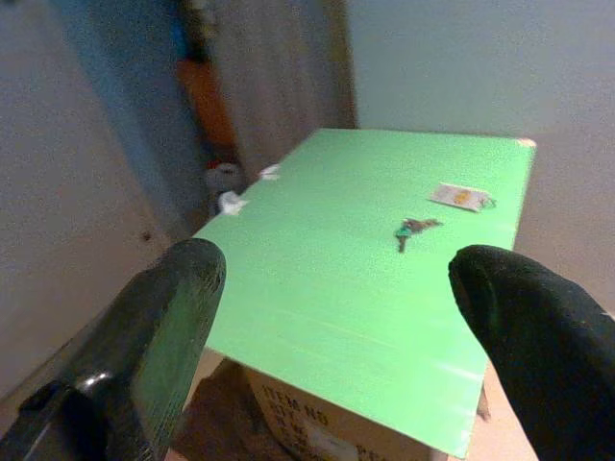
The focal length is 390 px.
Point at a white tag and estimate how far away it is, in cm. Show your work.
Location: (455, 196)
Edge pixels: (435, 190), (487, 203)
Size in pixels = √((487 - 435)² + (203 - 190)²) = 54 px
True size ≈ 7.3 cm
Depth = focal length × true size / size in pixels = 390 × 7.3 / 54 = 52.7 cm
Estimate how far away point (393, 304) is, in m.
0.44
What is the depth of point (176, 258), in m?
0.08
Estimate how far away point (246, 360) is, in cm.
42.3
